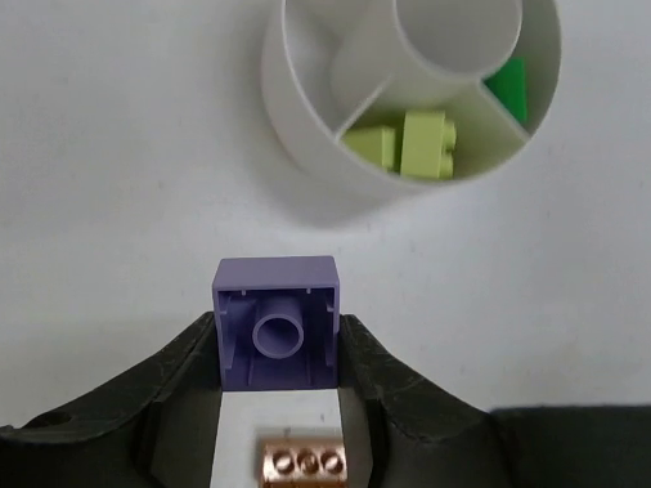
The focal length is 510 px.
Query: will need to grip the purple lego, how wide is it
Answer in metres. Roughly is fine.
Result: 0.03
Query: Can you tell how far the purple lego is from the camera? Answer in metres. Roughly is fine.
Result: 0.13
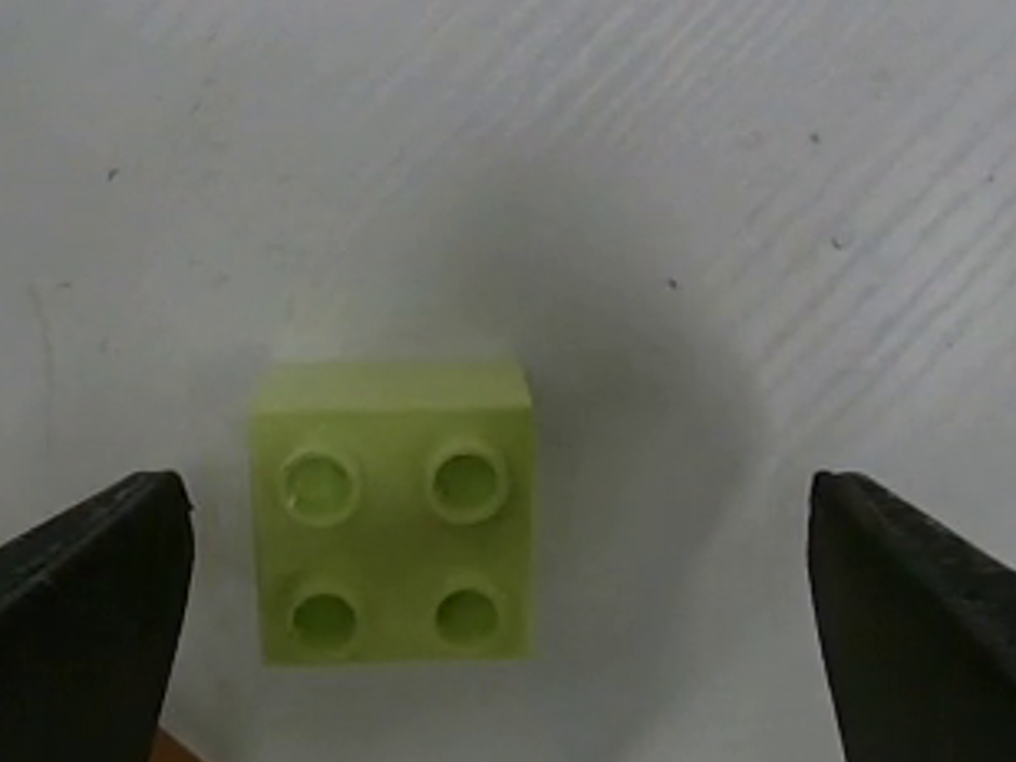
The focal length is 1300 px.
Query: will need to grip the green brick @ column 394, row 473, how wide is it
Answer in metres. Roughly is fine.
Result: 0.03
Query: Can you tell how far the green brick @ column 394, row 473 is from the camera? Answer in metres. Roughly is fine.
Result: 0.14
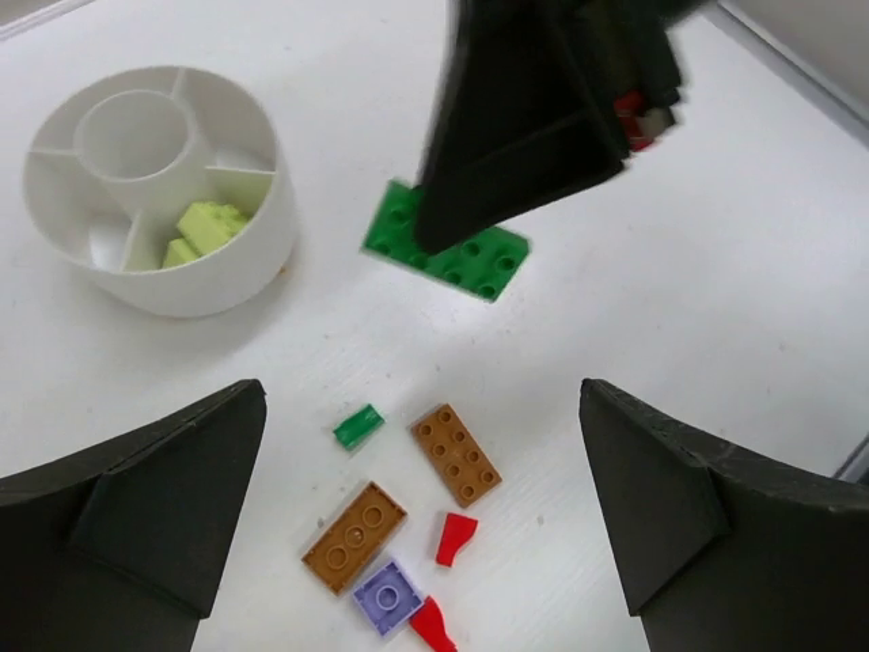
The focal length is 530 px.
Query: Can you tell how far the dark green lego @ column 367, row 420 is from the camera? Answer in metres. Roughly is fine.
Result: 0.35
